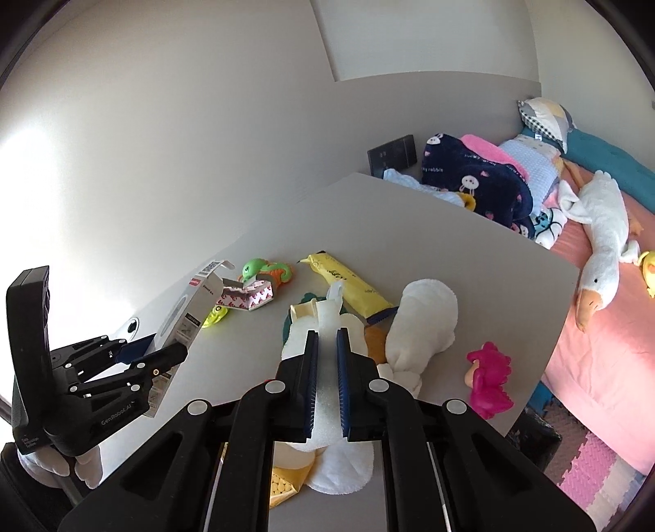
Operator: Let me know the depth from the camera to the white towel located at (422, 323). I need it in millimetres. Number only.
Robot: 206
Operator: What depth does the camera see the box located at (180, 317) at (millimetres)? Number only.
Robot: 183
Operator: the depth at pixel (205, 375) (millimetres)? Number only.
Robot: 265
